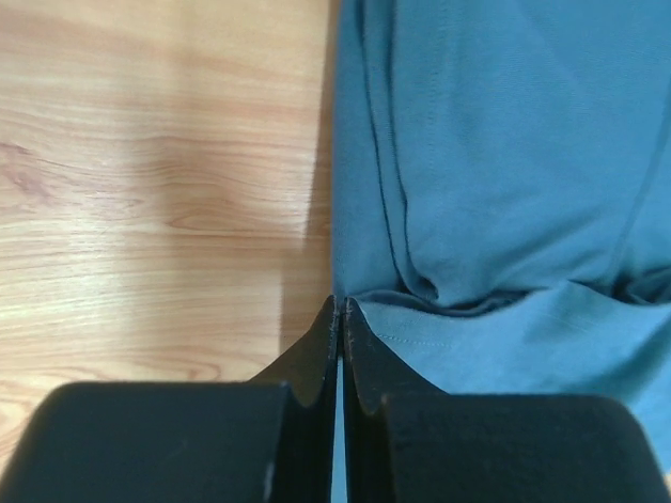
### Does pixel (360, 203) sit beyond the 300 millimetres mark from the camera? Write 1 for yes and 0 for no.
0

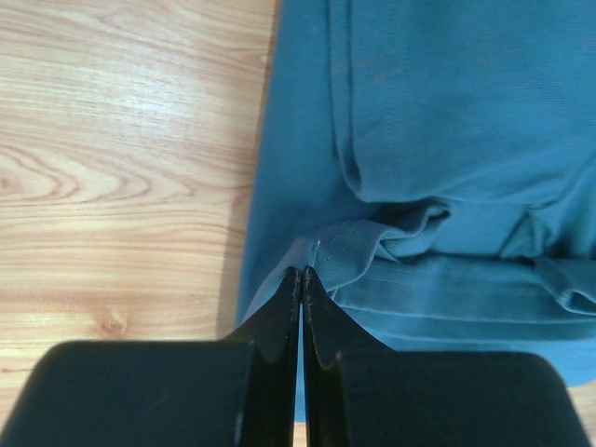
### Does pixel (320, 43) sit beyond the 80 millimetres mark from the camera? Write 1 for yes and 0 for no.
1

